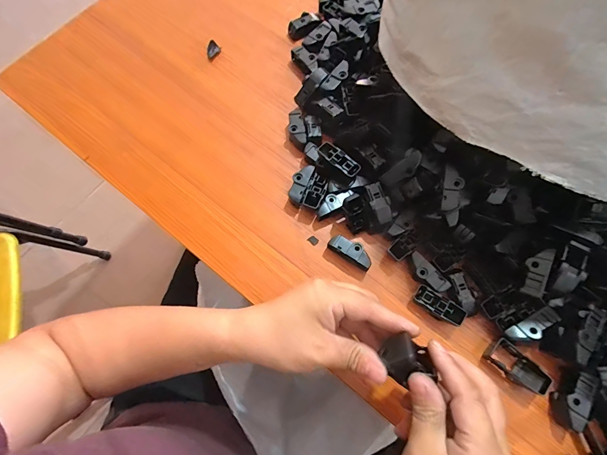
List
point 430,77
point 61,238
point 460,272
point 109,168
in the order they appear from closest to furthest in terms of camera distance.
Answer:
1. point 430,77
2. point 460,272
3. point 109,168
4. point 61,238

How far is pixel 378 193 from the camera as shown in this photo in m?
0.32

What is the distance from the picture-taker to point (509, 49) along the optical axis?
222 mm

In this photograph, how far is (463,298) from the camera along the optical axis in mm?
302

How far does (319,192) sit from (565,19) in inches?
8.55

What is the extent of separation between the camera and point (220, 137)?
1.244 feet

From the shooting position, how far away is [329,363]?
0.23m

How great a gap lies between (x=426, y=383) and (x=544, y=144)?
194mm

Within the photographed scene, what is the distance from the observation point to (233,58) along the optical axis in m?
0.42

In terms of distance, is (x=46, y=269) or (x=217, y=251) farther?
(x=46, y=269)

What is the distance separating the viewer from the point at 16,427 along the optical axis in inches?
9.01

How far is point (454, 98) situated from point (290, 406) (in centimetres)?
46.8

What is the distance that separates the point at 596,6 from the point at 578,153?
0.315 feet

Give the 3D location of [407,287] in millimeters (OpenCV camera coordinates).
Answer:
(102, 59, 320)

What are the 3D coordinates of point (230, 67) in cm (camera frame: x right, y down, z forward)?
(-9.5, -20.7, 42.5)

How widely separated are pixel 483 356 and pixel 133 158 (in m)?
0.41

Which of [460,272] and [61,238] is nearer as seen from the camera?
[460,272]

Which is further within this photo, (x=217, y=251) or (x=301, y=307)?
(x=217, y=251)

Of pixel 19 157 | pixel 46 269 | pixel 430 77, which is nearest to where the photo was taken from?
pixel 430 77

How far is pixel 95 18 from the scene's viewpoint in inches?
17.20

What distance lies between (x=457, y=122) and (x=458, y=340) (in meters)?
0.20

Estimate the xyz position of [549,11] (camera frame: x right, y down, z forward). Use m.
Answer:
(0.149, -0.131, 0.198)

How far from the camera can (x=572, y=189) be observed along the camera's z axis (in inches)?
10.38
